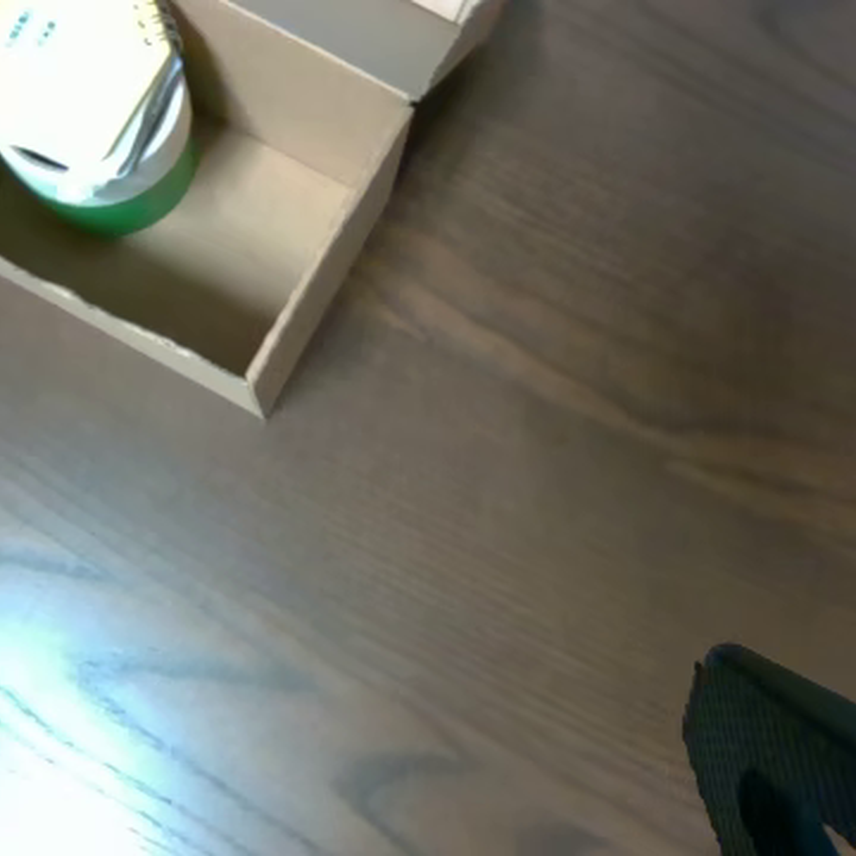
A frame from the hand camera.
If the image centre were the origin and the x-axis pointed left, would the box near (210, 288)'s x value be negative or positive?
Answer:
positive
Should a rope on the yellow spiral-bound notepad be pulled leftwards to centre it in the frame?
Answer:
no
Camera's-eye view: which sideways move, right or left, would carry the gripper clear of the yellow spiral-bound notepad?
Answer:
right
